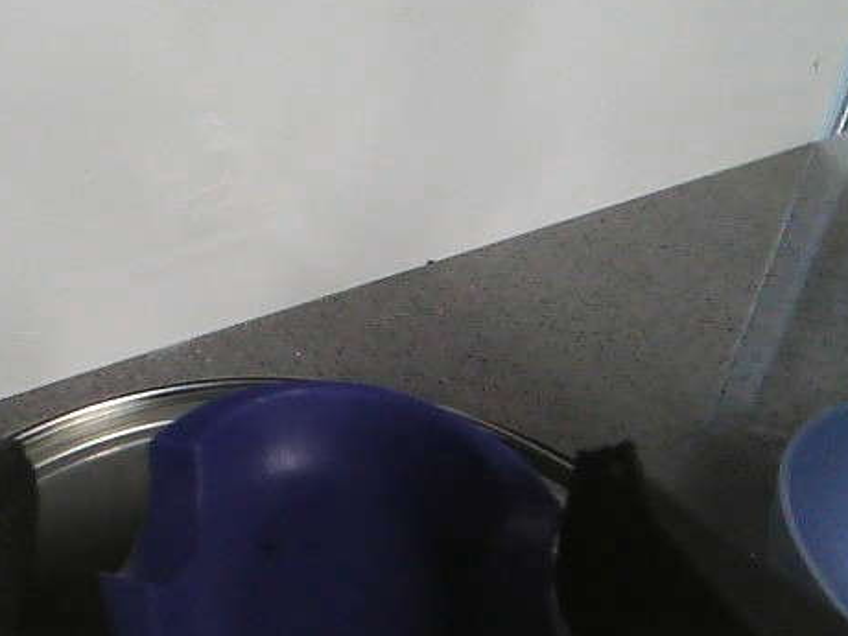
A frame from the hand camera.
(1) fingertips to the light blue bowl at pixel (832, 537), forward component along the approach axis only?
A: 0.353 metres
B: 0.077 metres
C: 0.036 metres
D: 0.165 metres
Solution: D
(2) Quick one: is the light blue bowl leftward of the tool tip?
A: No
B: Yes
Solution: A
